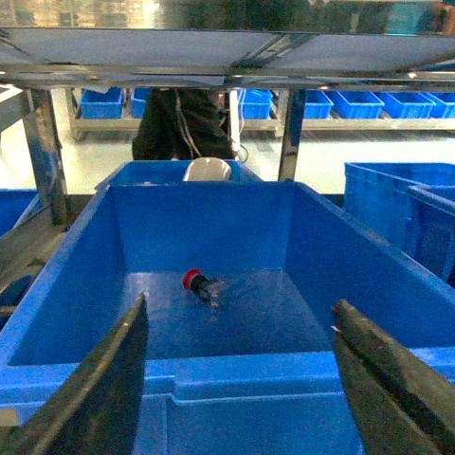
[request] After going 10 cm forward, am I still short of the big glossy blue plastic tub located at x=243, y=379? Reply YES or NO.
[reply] NO.
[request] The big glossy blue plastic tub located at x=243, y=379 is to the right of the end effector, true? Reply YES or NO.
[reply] YES.
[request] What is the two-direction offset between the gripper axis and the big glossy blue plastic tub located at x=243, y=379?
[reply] Right by 1.4 cm, down by 11.0 cm.
